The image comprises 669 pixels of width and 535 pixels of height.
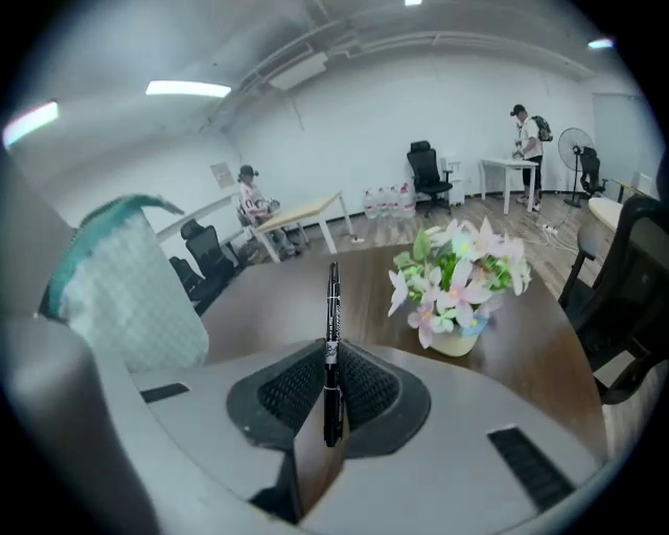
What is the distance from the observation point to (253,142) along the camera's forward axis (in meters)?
2.825

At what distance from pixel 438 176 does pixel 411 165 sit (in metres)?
0.511

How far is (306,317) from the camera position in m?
0.413

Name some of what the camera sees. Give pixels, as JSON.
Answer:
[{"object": "black pen", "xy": [335, 313]}]

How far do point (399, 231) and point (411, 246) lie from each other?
1.870 metres

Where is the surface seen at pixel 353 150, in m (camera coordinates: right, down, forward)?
(0.362, -2.090, 2.536)

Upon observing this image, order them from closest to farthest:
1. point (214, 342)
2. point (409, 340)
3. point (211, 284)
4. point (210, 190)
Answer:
point (409, 340), point (214, 342), point (211, 284), point (210, 190)

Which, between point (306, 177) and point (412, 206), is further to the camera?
point (306, 177)

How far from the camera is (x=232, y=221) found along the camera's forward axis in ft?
10.277

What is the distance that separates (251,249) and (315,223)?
158.5 centimetres

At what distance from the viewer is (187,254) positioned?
219.4 centimetres

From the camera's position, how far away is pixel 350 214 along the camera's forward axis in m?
3.333

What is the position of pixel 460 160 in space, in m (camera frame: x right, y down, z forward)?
(2.052, -1.688, 1.873)

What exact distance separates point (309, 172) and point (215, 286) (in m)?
2.743

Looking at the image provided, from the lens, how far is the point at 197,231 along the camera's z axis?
1584 mm

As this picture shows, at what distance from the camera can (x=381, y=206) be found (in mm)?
2794

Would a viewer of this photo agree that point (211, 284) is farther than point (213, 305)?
Yes

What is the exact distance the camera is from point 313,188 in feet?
10.486
